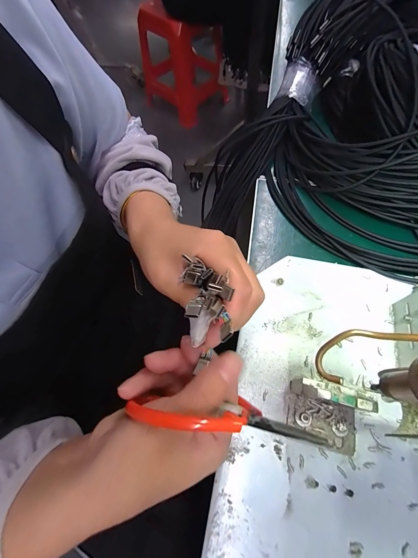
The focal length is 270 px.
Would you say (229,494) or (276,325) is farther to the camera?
(276,325)

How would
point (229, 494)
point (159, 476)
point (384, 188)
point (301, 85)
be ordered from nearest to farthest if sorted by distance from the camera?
point (159, 476) < point (229, 494) < point (384, 188) < point (301, 85)

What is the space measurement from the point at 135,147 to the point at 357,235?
0.841 feet

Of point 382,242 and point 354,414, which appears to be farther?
point 382,242

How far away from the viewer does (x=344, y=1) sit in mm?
283

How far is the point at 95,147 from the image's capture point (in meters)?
0.254

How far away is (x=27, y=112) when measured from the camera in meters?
0.165

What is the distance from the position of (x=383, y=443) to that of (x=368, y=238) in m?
0.185

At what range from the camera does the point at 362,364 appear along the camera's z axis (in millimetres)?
225

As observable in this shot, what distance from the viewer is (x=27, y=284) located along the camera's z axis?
0.694ft

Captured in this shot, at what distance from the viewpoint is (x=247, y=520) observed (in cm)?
19.6

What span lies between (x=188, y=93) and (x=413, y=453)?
1714 mm

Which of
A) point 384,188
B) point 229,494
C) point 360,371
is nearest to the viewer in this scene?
point 229,494

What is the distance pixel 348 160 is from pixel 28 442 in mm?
374

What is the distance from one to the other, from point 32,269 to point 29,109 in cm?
11.2

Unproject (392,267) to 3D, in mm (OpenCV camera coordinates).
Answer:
(185, -13, 255)

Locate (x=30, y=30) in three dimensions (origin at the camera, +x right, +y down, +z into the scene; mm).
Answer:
(-107, -151, 151)

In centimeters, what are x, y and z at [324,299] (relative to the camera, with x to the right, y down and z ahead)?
(11.0, 1.7, 24.8)

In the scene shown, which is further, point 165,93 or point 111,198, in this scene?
point 165,93

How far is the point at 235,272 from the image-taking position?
0.532 ft

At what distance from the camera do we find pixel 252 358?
0.762 feet

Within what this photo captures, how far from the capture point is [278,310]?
246 millimetres

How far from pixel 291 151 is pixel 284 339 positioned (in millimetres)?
229
